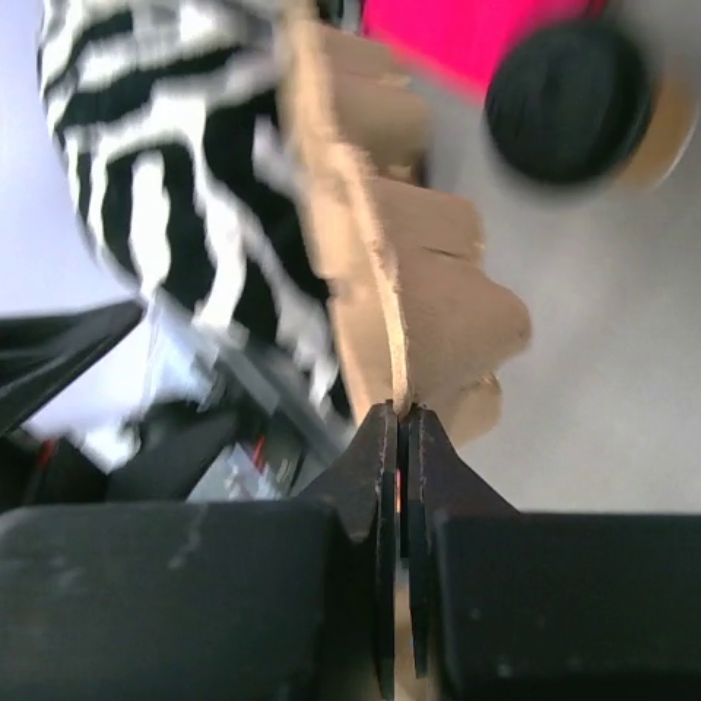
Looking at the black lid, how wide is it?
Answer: 7.6 centimeters
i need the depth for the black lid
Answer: 25.6 centimeters
